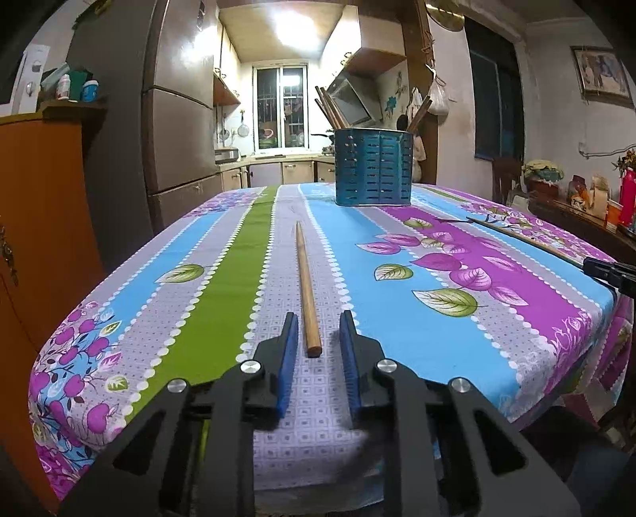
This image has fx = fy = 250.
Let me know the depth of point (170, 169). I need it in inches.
25.8
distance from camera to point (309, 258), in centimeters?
22.2
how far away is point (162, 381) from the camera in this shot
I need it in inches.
3.6
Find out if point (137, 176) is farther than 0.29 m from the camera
yes
